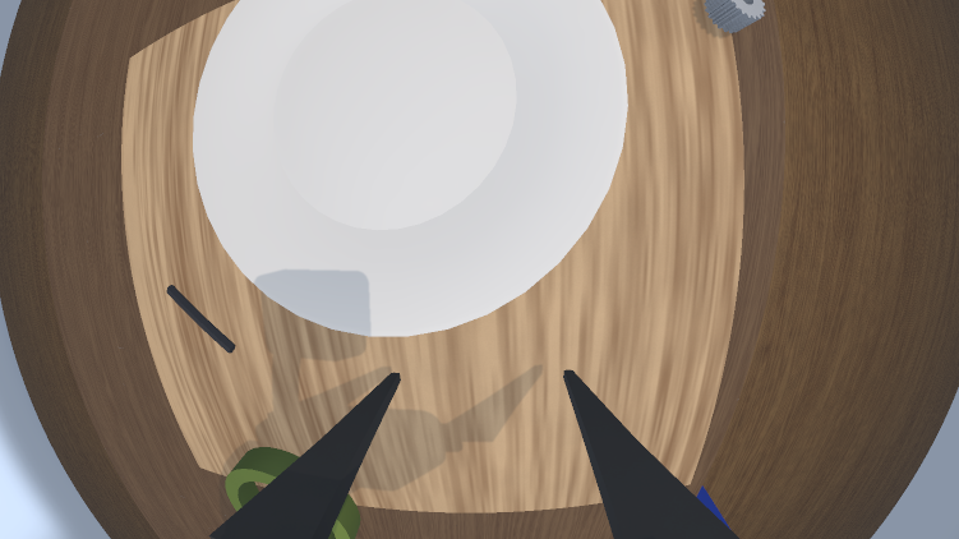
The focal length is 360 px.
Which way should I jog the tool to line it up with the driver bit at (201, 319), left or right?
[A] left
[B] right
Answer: [A]
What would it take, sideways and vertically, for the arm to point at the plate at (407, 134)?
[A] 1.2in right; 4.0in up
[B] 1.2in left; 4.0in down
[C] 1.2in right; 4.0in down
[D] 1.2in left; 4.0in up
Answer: [D]
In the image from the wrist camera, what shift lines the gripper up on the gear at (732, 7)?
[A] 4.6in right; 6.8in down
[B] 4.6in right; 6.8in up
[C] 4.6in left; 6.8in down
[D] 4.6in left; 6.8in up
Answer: [B]
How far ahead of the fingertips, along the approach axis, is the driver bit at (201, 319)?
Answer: 0.5in
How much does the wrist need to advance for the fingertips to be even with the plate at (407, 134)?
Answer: 0.6in
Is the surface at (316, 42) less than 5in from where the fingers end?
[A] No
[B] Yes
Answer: [A]
